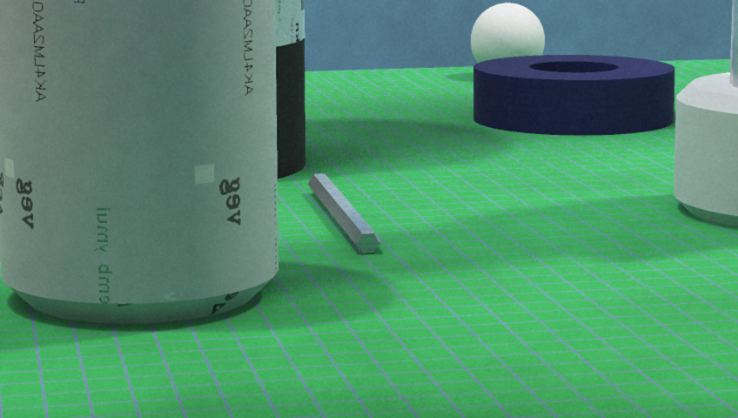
Operator: what depth is the ball seen at (506,33) at
Measure in millimetres. Answer in JSON.
Robot: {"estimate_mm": 807}
Operator: What's the depth of point (30,331) in this frame? Measure in millimetres. Answer in JSON.
Robot: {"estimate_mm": 425}
Operator: Which is at less depth: point (191,149) or point (360,86)? Answer in JSON.
Robot: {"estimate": "point (191,149)"}
Operator: Depth check: is point (624,171) in front of point (548,358) from the camera's point of view? Answer in JSON.
Robot: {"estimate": false}
Operator: How far is point (700,302) from where the picture was taken? Measure in millimetres. Answer in JSON.
Robot: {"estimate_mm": 448}
Operator: How much distance separates the camera from point (182,65)? Measure in millimetres. Answer in JSON.
Robot: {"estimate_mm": 417}
Operator: Find the distance between the ball seen at (506,33) and point (182,65). Measure in millimetres. Answer in JSON.
Robot: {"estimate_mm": 404}
